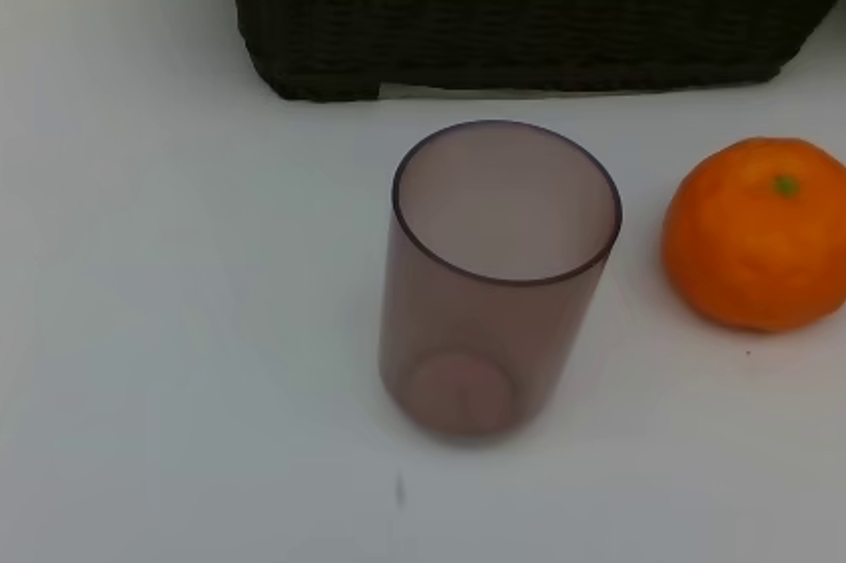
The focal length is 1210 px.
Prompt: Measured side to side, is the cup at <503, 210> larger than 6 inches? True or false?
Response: false

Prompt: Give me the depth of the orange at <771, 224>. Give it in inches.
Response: 17.0 inches

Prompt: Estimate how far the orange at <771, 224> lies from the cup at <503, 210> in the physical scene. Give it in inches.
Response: 4.2 inches

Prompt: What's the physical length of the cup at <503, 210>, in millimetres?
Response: 107 millimetres

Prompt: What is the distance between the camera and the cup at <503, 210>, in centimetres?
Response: 39.5 centimetres

